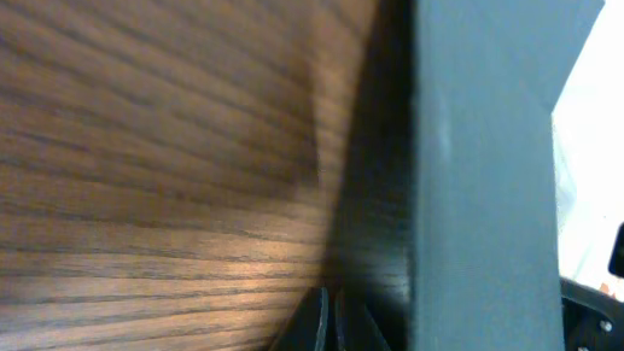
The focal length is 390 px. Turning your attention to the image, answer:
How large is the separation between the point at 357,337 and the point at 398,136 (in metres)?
0.08

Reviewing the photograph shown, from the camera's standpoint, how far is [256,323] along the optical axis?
0.12 metres

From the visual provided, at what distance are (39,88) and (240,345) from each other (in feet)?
0.30

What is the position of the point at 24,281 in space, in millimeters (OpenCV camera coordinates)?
(-51, 19, 72)

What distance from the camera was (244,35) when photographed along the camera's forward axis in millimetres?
81

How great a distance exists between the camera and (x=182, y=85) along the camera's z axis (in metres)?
0.08

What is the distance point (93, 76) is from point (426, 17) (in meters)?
0.09

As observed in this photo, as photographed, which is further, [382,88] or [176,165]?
[382,88]

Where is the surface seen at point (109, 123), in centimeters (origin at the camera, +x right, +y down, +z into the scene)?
(-3.6, -0.9, 7.0)

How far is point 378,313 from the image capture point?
185 mm

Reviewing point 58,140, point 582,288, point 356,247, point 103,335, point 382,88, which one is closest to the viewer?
point 58,140

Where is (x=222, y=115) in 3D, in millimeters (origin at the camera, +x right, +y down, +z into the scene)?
(-19, -13, 85)

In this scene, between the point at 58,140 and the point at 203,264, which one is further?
the point at 203,264

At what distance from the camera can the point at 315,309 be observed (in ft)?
0.26

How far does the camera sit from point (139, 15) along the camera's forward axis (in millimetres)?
66

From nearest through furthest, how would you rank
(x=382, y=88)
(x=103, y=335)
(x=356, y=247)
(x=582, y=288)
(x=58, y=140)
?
(x=58, y=140) < (x=103, y=335) < (x=382, y=88) < (x=356, y=247) < (x=582, y=288)

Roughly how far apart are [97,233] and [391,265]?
12.6 centimetres

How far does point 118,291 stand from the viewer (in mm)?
86

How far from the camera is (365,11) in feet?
0.33

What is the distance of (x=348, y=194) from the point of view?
0.13 meters
